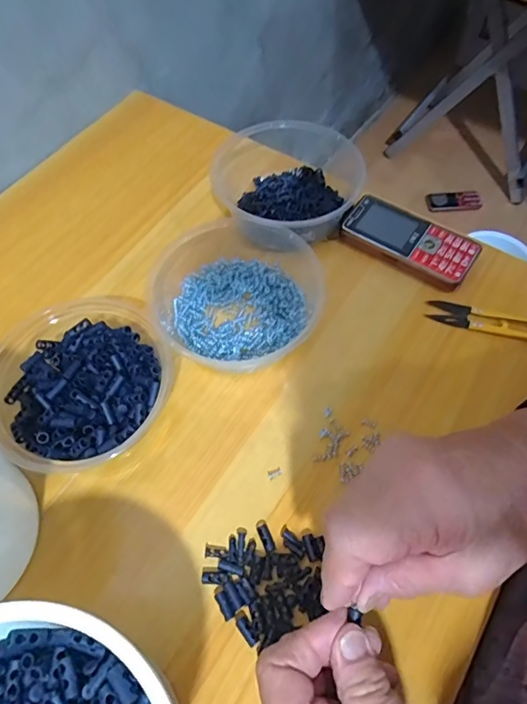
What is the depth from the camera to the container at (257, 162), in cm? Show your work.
Edges: (210, 182), (365, 182)
True size across the line of sight ≈ 15.6 cm
Size in pixels = 365 - 210 = 155 px
Focal length ≈ 450 px
Depth = focal length × true size / size in pixels = 450 × 15.6 / 155 = 45.3 cm
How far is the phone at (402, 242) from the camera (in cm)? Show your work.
Edges: (346, 212), (469, 270)
True size across the line of sight ≈ 13.3 cm
Size in pixels = √((469 - 346)² + (270 - 212)²) = 136 px
Depth = focal length × true size / size in pixels = 450 × 13.3 / 136 = 44.0 cm
